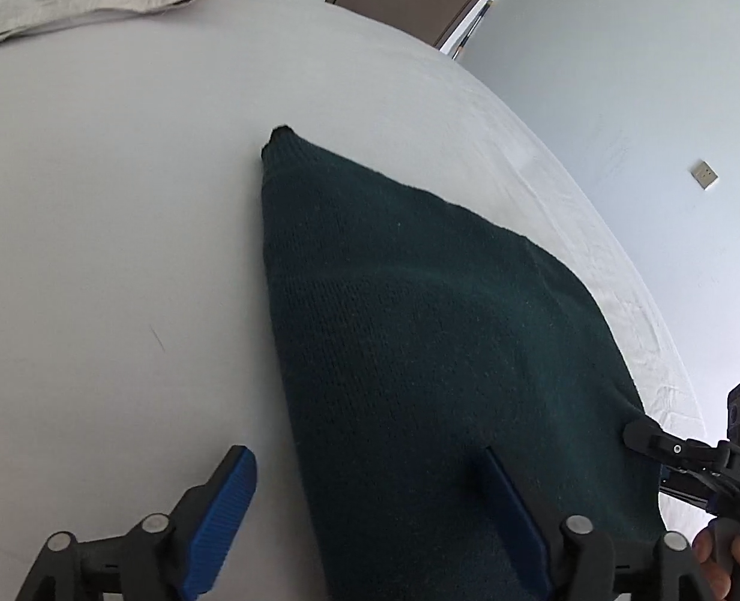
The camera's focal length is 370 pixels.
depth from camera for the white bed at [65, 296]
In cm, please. roughly 10.8 cm
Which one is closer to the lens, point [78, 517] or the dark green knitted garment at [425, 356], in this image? point [78, 517]
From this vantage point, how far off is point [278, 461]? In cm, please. roughly 11.6 cm
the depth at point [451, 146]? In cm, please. roughly 39.1 cm
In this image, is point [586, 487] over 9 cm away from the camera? yes
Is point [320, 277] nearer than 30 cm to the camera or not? yes
